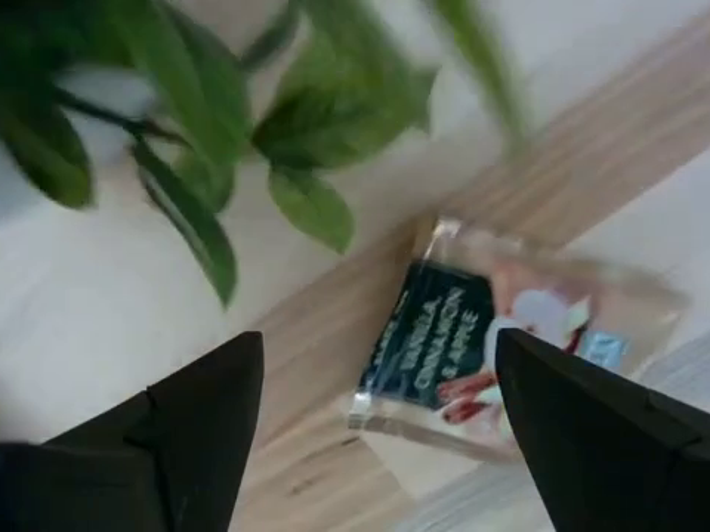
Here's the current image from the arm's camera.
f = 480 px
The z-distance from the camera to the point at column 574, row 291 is 130 mm.
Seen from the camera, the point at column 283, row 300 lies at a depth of 136 mm.
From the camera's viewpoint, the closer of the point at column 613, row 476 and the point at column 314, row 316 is the point at column 613, row 476.
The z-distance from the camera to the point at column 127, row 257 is 135 mm.
